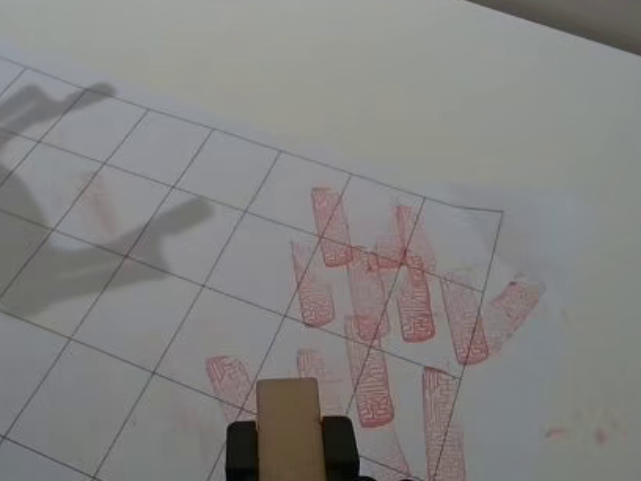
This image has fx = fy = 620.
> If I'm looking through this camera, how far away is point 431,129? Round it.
28 centimetres or so.
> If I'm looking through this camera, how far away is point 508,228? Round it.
26 centimetres or so.
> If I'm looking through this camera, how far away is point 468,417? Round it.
21 centimetres or so.
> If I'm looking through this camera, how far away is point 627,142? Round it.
30 centimetres or so.
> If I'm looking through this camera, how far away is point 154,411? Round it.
21 centimetres or so.
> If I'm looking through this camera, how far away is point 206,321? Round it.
23 centimetres or so.
